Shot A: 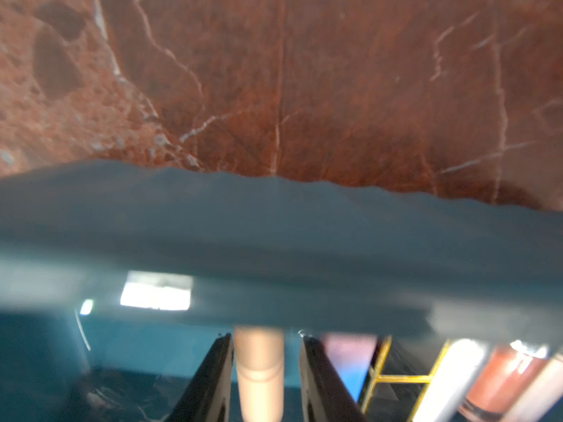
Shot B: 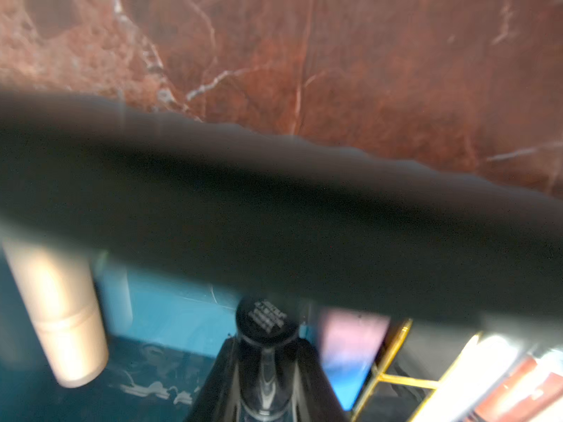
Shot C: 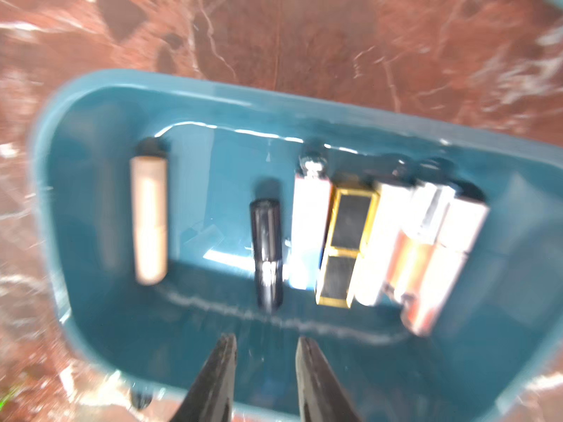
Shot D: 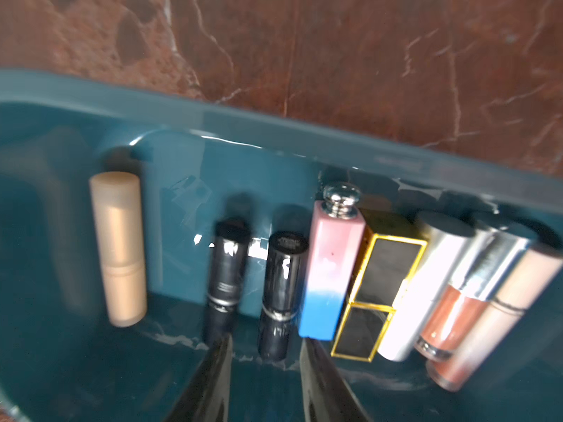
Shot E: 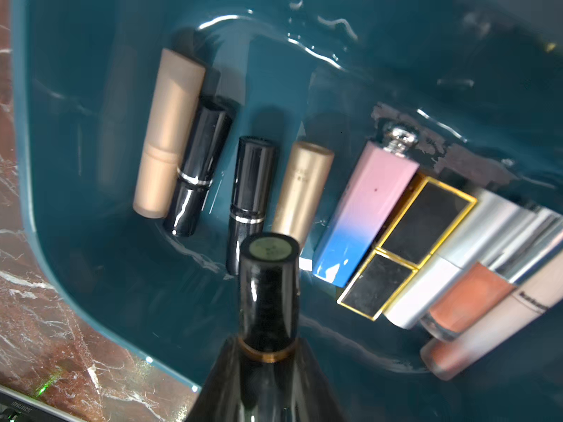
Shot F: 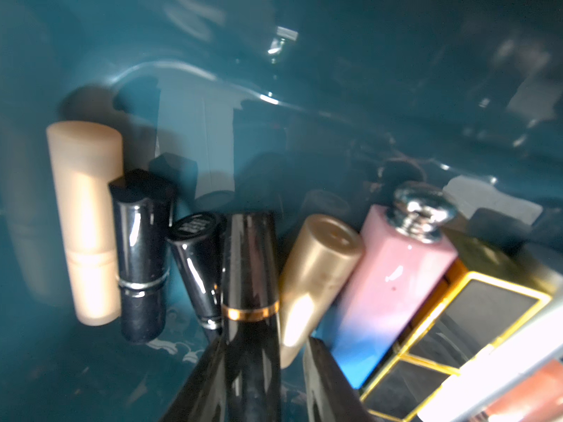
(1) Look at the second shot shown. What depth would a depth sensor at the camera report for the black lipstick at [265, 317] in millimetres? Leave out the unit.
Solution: 76
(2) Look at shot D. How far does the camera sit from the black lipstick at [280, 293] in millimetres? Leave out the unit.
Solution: 120
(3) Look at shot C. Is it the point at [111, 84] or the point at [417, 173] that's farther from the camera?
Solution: point at [417, 173]
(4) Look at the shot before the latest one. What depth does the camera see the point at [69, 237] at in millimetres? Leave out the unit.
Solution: 109
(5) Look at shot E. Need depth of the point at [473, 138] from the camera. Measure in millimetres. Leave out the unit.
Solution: 115
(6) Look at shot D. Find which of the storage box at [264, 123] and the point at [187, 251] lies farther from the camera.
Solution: point at [187, 251]
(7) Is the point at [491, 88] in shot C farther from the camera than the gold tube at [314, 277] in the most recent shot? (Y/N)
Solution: Y.
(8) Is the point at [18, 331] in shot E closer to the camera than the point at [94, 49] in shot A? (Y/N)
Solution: N.
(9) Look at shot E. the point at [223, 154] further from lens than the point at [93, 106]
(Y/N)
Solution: Y.
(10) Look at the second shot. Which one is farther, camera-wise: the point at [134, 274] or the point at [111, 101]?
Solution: point at [134, 274]
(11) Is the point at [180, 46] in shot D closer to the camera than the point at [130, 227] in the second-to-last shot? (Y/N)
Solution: Y.
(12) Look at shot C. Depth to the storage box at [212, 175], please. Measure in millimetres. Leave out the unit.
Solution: 160
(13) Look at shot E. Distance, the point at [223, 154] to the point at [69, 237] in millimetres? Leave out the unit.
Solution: 86
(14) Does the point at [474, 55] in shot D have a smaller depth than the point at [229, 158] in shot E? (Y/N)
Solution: Y.
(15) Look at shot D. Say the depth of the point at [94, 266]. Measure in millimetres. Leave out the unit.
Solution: 125
